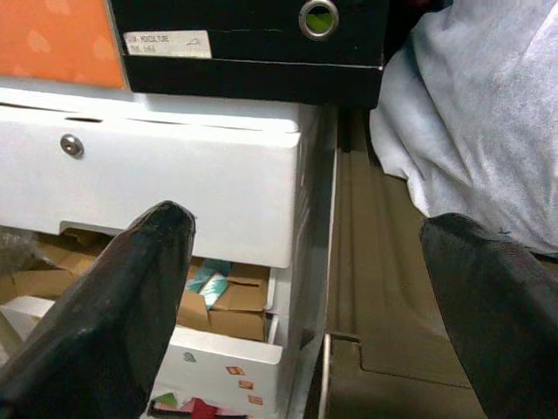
The spot at pixel (399, 112) lies at roughly 30.6 cm from the camera.
The spot at pixel (90, 285) lies at roughly 6.1 cm from the camera.
The spot at pixel (380, 332) lies at roughly 17.9 cm from the camera.
The spot at pixel (503, 290) lies at roughly 6.6 cm from the camera.
The spot at pixel (461, 117) lies at roughly 24.5 cm from the camera.
The spot at pixel (33, 262) lies at roughly 48.2 cm from the camera.
The photo places the spot at pixel (343, 353) at a depth of 16.9 cm.
